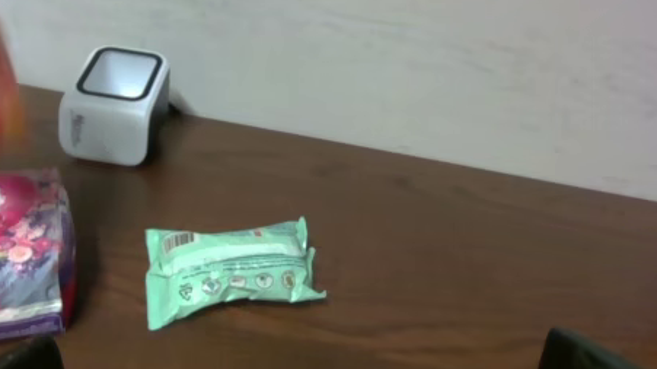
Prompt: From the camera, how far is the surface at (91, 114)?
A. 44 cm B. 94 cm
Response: A

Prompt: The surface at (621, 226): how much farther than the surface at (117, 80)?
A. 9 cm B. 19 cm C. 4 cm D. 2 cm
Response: A

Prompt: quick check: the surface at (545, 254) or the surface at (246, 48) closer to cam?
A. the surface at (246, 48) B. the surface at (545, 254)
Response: B

